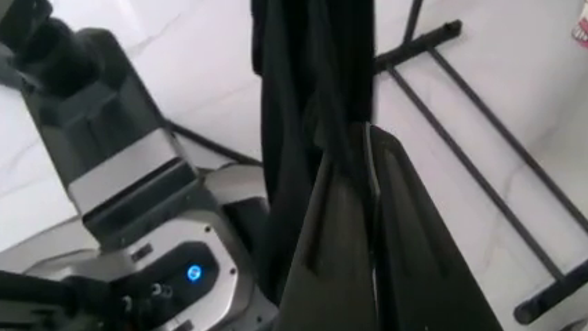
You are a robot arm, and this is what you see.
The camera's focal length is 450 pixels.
The camera sees the point at [243, 324] at a depth of 52 cm.
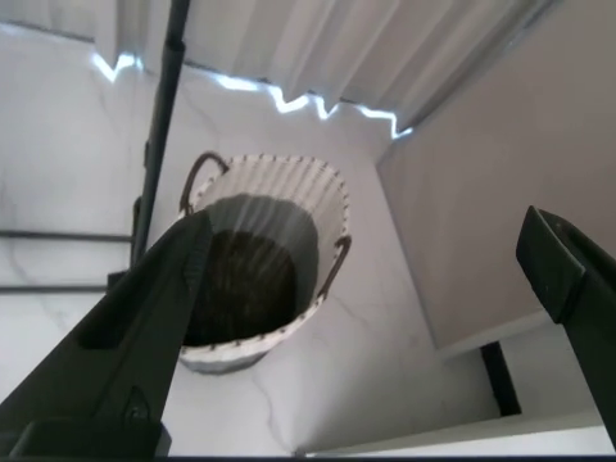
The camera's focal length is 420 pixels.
The camera sees the point at [424, 325] at a depth of 143 cm.
